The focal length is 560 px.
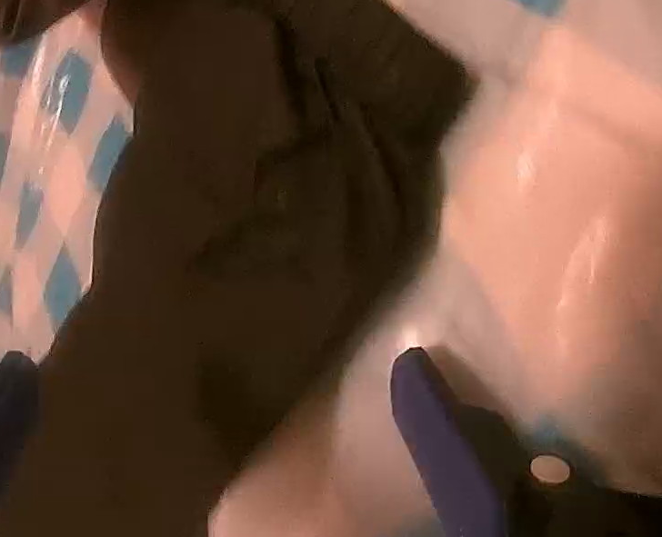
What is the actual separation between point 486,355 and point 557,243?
0.028 m

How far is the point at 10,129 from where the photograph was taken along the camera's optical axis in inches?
17.41

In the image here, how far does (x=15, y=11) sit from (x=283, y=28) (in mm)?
97

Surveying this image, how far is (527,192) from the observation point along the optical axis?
114 millimetres

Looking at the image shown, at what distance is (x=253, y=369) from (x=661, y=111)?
0.123 meters

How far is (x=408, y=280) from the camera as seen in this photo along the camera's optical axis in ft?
0.448

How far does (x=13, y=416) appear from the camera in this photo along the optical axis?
0.091 meters

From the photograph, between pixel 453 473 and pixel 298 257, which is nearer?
pixel 453 473

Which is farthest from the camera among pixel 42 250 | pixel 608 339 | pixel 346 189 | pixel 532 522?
pixel 42 250

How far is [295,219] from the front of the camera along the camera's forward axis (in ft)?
0.484

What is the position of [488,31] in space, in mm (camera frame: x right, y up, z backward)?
(40, 54, -122)

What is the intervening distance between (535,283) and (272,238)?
0.073 m

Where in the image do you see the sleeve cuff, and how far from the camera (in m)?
[372, 43], 0.137 m

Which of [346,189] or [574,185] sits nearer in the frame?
[574,185]

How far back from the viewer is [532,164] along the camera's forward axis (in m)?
0.113

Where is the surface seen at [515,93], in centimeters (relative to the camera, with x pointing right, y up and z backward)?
(4.2, 3.7, -11.6)

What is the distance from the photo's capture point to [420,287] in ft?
0.438

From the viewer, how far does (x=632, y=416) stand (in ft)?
0.305
